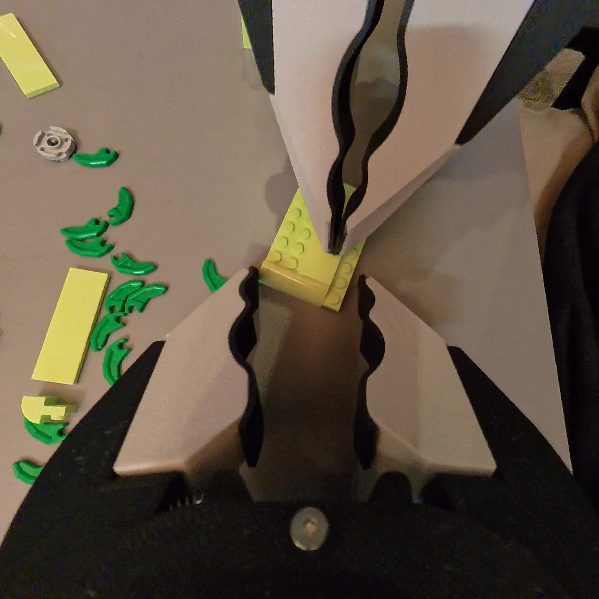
The point at 75,106 is less than 310 mm from camera, true?
A. Yes B. No
-> A.
For this image, determine the depth of the point at 360,72.
A. 189 mm B. 409 mm
-> A.
Figure out whether the point at 306,358 or the point at 206,95 is nearer the camera.
A. the point at 306,358 B. the point at 206,95
-> A.
How far does the point at 156,45 sit from the point at 75,106?
A. 26 mm B. 55 mm
-> B.
Please report the distance between the lens and the point at 229,323.
A. 102 mm B. 28 mm C. 15 mm D. 54 mm
-> A.
Give the depth of the point at 310,48 relative to the camera.
A. 177 mm B. 44 mm C. 88 mm D. 353 mm
-> C.
the camera and the point at 156,45 less than 400 mm apart?
A. No B. Yes
-> B.
